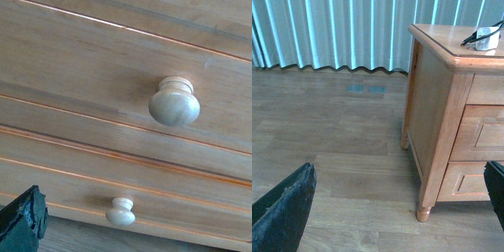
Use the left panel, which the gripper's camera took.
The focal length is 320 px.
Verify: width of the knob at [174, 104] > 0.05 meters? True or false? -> false
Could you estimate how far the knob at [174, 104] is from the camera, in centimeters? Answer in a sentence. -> The camera sees the knob at [174, 104] at a depth of 15 centimeters.
